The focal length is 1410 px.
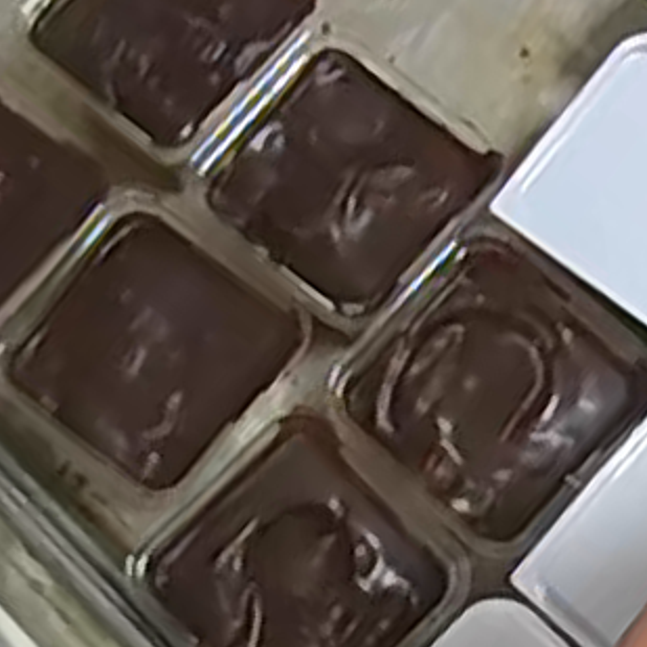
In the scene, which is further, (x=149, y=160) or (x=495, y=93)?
(x=495, y=93)

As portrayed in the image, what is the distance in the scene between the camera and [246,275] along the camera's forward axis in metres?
0.52

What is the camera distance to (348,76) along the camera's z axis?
54.1 centimetres

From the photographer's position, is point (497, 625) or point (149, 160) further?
point (149, 160)

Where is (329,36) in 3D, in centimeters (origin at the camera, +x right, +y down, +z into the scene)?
(0.2, -10.9, 54.0)

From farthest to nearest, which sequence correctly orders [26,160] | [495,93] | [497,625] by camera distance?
[495,93]
[26,160]
[497,625]

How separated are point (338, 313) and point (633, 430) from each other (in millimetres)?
113

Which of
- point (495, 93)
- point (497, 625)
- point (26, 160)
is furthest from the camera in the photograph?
point (495, 93)

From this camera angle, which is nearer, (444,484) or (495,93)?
(444,484)

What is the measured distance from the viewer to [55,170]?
1.760 ft

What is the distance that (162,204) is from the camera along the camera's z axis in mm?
527

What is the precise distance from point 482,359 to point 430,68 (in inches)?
5.98

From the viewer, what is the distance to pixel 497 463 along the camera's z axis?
1.660ft

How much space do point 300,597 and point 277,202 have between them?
14.9cm

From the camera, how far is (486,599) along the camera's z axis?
18.89 inches

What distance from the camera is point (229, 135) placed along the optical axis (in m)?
0.54

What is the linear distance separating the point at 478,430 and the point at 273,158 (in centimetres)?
13.0

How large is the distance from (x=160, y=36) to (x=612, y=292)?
7.76 inches

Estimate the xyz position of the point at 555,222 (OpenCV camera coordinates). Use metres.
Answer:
(0.084, -0.036, 0.510)

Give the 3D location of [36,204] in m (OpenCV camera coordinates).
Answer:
(-0.108, -0.045, 0.534)

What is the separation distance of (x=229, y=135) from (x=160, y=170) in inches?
1.17

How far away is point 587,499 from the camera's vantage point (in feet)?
1.60

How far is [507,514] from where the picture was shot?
1.649 ft
